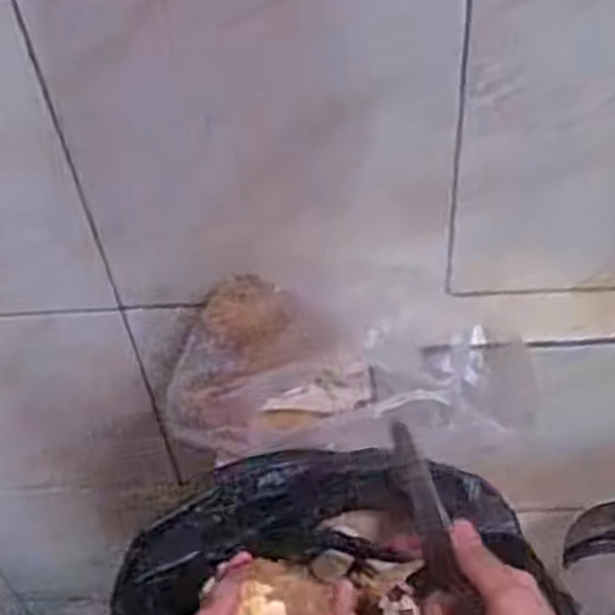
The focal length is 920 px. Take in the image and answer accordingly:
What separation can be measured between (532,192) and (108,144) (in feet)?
1.078

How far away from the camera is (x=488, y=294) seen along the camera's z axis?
794 millimetres

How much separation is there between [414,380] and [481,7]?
0.885 feet

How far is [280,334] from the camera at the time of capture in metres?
0.789

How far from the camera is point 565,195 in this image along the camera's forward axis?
743 millimetres

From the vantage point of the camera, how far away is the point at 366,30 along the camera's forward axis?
682 mm

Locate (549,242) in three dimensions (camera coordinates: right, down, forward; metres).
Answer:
(0.196, -0.048, 0.767)

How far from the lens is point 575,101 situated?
0.694 m

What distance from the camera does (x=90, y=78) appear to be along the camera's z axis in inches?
27.69

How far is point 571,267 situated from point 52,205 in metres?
0.430

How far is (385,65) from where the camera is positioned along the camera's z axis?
2.297ft

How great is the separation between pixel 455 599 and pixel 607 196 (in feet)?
1.337

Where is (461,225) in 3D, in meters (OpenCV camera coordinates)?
(0.126, -0.062, 0.774)

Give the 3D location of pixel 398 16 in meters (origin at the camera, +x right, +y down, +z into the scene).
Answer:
(0.062, -0.190, 0.671)

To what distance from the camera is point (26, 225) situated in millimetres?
806

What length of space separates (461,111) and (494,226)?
0.102 m

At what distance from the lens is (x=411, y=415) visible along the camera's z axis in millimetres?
760
